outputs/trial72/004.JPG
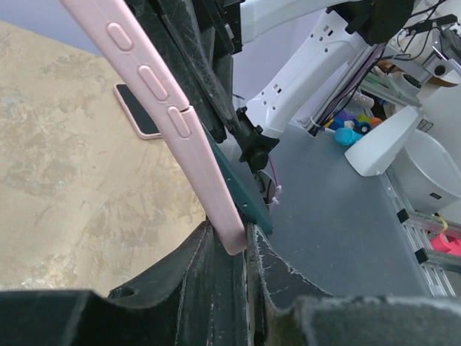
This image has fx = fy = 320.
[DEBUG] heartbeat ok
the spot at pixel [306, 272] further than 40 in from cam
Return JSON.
{"result": false}
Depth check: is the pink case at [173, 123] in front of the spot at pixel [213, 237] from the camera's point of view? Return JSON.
{"result": true}
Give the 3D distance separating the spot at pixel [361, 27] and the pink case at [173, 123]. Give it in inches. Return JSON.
{"result_in": 15.5}
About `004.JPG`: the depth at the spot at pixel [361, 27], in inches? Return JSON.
{"result_in": 16.0}
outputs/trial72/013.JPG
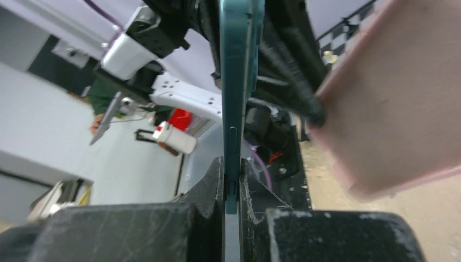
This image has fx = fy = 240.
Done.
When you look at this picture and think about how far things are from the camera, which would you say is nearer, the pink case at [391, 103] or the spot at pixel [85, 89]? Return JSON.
{"result": "pink case at [391, 103]"}
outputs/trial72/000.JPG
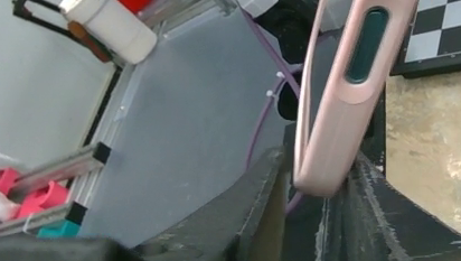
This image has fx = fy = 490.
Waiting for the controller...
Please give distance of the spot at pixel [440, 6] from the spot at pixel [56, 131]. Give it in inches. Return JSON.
{"result_in": 110.4}
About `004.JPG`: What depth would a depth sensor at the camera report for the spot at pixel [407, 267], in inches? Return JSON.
{"result_in": 26.4}
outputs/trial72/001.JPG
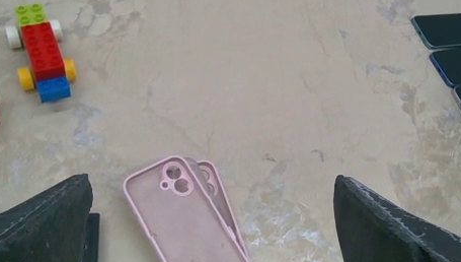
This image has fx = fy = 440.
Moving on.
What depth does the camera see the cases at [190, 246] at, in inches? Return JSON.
{"result_in": 17.5}
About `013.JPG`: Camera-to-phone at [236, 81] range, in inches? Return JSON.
{"result_in": 2.8}
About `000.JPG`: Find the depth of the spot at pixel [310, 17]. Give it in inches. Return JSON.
{"result_in": 17.5}
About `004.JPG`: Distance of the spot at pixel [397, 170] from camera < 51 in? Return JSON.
{"result": true}
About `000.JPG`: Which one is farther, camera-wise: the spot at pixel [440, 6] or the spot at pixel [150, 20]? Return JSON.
{"result": "spot at pixel [150, 20]"}
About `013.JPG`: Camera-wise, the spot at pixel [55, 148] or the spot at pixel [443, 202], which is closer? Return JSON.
{"result": "spot at pixel [443, 202]"}
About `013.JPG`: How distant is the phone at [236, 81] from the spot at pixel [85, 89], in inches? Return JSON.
{"result_in": 49.9}
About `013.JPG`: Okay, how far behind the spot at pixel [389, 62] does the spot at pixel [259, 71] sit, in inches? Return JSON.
{"result_in": 2.7}
